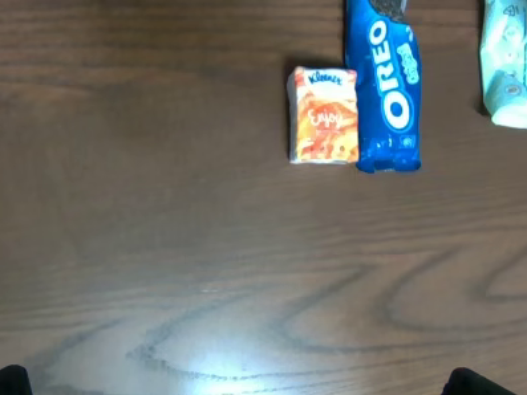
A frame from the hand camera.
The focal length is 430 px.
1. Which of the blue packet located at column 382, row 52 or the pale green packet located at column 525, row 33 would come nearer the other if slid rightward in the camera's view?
the blue packet
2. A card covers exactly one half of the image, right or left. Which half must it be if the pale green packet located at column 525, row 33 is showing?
left
